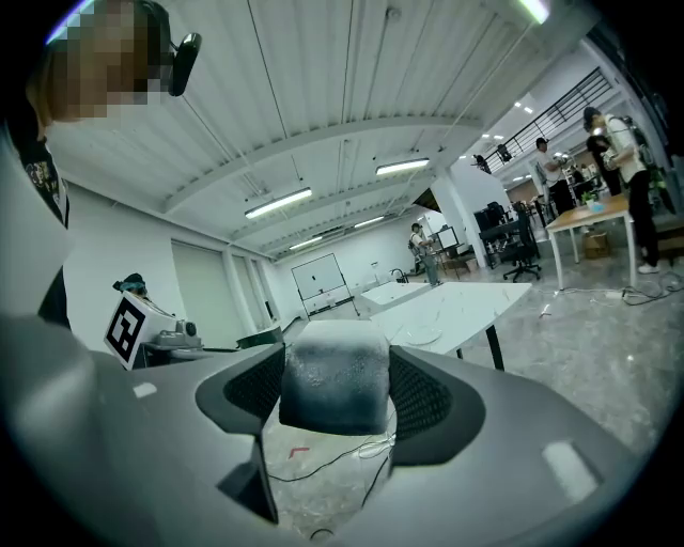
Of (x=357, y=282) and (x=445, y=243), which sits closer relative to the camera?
(x=445, y=243)

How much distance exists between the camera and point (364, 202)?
452.7cm

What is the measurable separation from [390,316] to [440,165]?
14.621ft

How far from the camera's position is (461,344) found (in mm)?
449

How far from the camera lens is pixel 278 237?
4.69 m

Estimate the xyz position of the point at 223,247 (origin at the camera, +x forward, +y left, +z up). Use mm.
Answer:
(3346, 2768, 481)

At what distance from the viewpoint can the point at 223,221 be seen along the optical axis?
9.231 feet

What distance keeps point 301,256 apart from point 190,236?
3.07 meters

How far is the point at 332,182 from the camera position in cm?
312.3

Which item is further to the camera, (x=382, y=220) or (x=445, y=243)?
(x=382, y=220)

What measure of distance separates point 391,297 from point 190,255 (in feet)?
11.90

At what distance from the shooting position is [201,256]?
2.71 m

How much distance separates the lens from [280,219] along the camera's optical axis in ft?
11.68

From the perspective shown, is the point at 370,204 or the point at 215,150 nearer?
the point at 215,150

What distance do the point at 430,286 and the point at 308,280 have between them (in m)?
3.06

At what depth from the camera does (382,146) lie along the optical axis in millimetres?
2439

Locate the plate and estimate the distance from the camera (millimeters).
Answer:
[412, 333], 665 millimeters

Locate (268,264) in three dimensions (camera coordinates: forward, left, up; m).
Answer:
(5.069, 2.355, 0.101)

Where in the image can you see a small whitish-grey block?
[333, 374]
